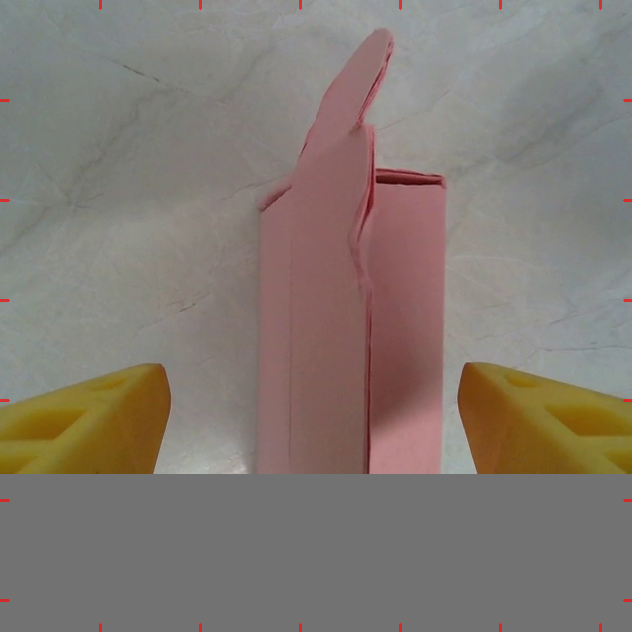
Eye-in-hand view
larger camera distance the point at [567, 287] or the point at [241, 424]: The point at [567, 287].
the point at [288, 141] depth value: 20 centimetres.
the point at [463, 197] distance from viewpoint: 22 centimetres.
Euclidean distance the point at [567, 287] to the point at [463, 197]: 9 centimetres.
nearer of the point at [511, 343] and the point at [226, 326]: The point at [226, 326].
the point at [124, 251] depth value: 18 centimetres.
